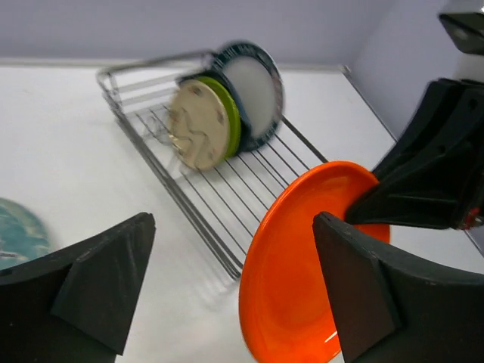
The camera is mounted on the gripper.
<question>Is the orange plate at (284, 310) on the gripper's right or left side? Answer in a sentence.</question>
<answer>The answer is right.</answer>
<question>Is the lime green plate at (221, 91) on the gripper's right or left side? Answer in a sentence.</question>
<answer>The answer is left.</answer>
